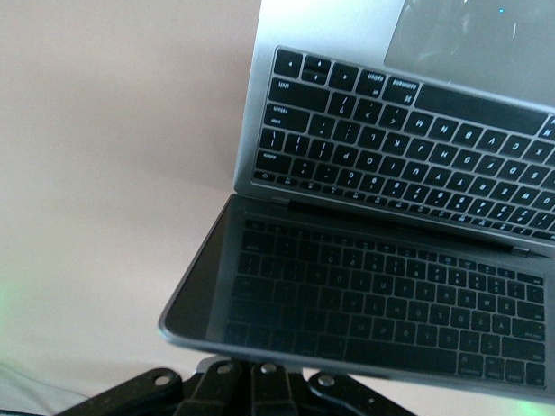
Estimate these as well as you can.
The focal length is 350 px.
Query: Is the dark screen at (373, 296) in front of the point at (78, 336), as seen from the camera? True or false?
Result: true
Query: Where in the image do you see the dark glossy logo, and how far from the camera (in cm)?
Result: I can't tell, because I don't see any dark glossy logo.
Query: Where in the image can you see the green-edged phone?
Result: I can't find the green-edged phone in this picture.
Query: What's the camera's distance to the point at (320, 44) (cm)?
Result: 22.3 cm
